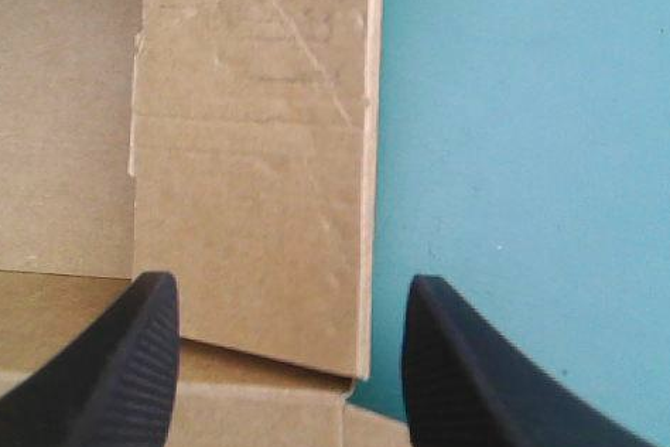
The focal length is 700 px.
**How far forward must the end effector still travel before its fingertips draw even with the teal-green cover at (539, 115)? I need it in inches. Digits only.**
8.7

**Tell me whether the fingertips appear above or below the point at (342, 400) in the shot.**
above

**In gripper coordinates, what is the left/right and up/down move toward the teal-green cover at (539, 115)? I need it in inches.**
right: 4.9, down: 1.4

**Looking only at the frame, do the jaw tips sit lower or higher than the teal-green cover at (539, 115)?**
lower

